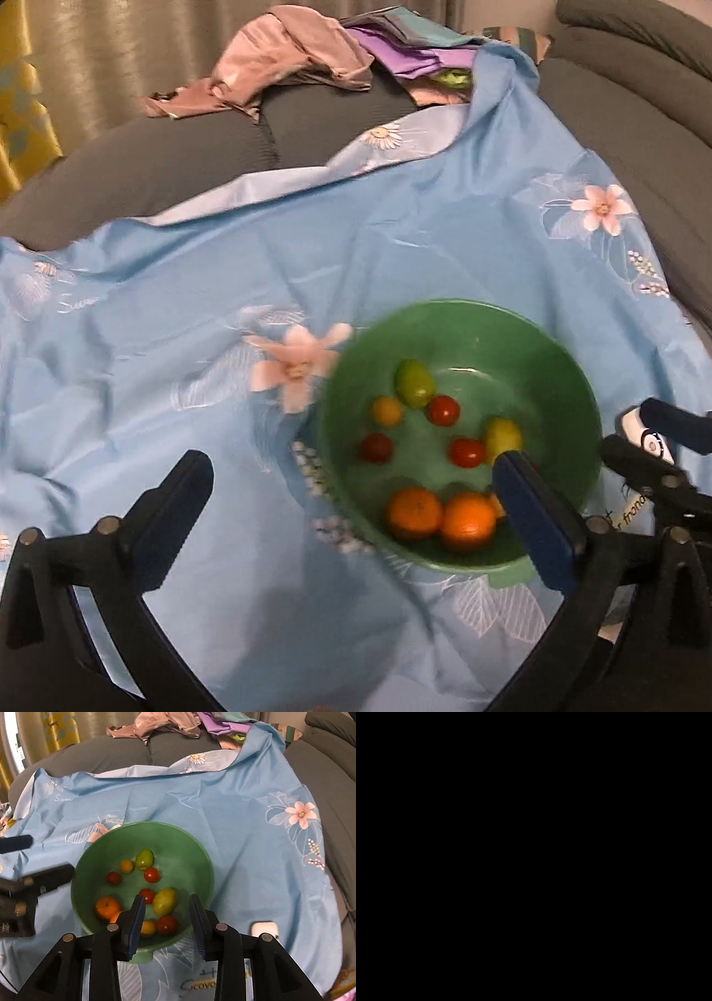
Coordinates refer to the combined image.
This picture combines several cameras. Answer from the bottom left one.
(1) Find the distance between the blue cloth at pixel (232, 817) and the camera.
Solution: about 0.410 meters
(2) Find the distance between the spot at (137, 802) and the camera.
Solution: about 0.422 meters
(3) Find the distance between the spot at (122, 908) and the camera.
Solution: about 0.239 meters
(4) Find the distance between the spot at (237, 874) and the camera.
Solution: about 0.292 meters
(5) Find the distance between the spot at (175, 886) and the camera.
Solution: about 0.266 meters
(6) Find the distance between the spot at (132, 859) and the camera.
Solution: about 0.294 meters
